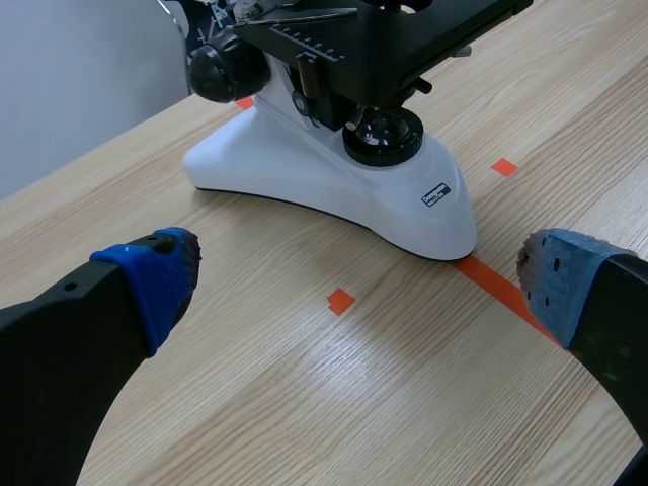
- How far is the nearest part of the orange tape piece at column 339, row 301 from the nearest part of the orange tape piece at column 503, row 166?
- 195 mm
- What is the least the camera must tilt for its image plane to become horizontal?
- 38°
